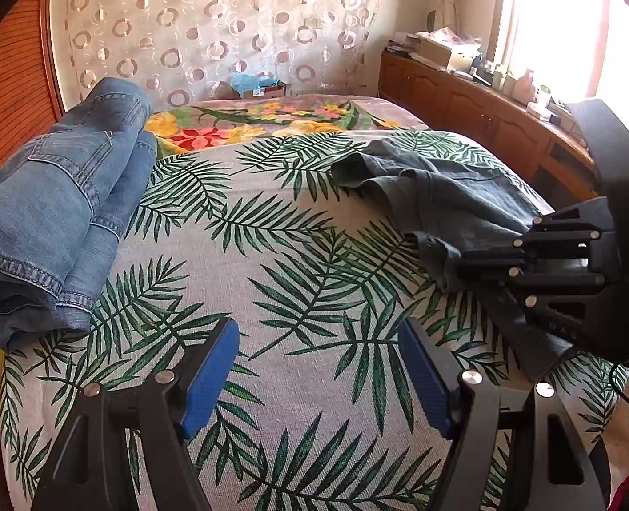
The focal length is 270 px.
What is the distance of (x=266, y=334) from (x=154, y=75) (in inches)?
78.19

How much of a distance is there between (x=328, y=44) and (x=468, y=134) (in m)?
1.156

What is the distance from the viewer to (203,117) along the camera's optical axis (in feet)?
3.315

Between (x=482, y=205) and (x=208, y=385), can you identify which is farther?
(x=482, y=205)

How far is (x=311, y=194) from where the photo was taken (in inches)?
10.19

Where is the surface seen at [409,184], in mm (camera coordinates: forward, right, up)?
(223, 82, 62)

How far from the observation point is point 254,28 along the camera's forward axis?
1.328m

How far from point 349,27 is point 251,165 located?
194.3cm

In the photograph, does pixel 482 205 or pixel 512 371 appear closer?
pixel 512 371

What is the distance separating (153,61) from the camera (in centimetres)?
122.5

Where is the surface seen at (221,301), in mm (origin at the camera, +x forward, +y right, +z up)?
(177, -63, -31)

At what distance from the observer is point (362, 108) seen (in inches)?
46.06

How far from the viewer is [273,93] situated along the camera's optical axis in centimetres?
154.5

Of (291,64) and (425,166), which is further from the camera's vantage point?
(291,64)

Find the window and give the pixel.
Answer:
[561,36]

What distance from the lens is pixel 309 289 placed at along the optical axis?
187mm

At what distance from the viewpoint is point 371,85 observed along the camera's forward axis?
1859 millimetres

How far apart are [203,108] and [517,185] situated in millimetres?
1228
